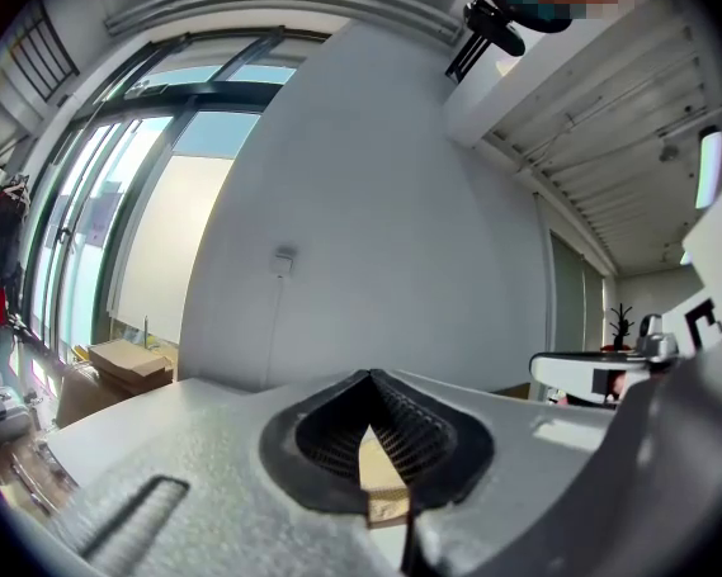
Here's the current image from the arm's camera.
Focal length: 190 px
Is pixel x=298, y=113 nearer to the camera than pixel x=485, y=193, or the other way round?
=> pixel x=298, y=113
Is pixel x=234, y=128 nearer to the camera than pixel x=418, y=250, or the other way round?
=> pixel x=418, y=250
Is pixel x=523, y=325 nearer to the camera than pixel x=479, y=374, or the other way round?
=> pixel x=479, y=374
What distance is pixel x=461, y=235 from the camera at in inches? A rough figure will do.
=> 39 inches
